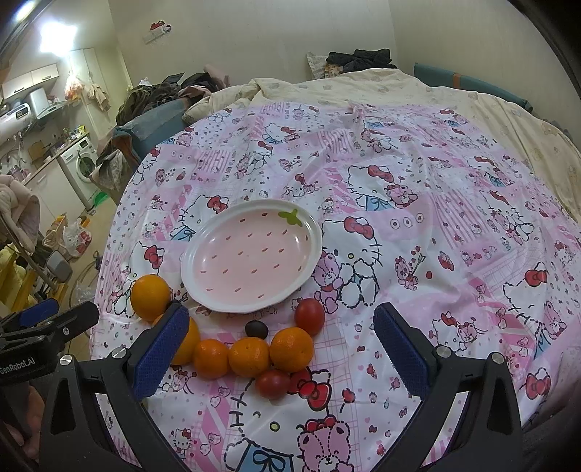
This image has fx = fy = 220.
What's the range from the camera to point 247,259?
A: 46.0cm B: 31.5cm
B
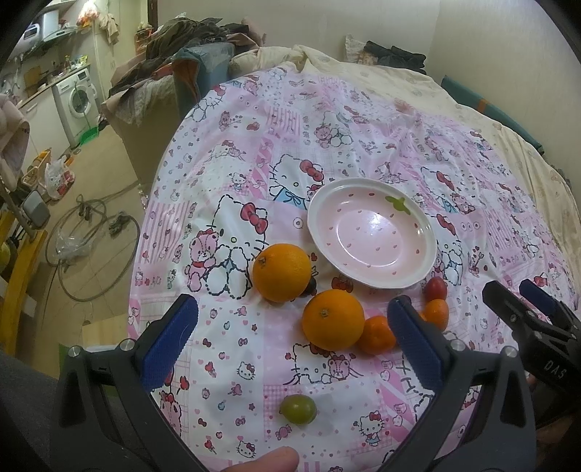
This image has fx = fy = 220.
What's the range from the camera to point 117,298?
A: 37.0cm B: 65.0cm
B
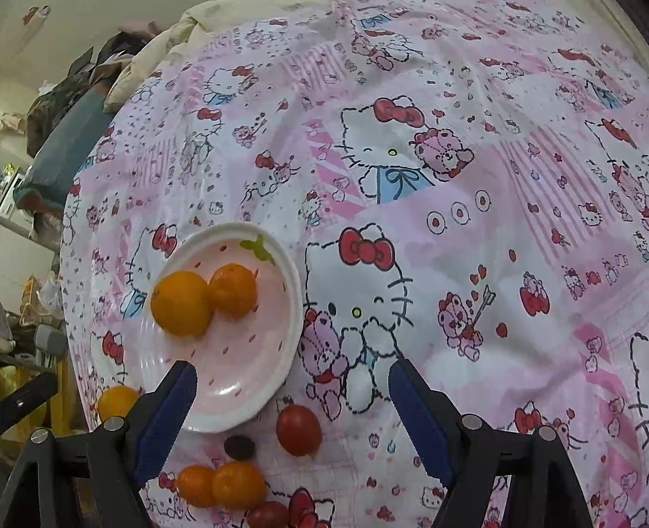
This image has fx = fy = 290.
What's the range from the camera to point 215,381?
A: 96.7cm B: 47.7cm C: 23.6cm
C
